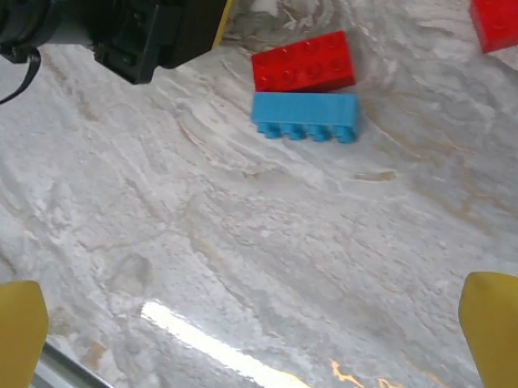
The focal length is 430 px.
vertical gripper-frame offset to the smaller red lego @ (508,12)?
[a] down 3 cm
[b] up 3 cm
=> [b]
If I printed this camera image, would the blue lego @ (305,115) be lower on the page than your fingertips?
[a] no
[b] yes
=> [a]
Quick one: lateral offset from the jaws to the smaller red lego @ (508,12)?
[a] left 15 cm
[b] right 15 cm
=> [b]
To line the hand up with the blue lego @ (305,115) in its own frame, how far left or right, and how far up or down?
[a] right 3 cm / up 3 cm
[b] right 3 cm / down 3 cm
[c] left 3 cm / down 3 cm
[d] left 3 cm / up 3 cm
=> [b]
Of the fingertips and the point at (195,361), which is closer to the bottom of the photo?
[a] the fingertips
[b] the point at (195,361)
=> [b]
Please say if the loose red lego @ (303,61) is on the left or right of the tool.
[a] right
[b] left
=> [a]
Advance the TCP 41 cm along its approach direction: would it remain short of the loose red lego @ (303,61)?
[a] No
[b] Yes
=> [a]
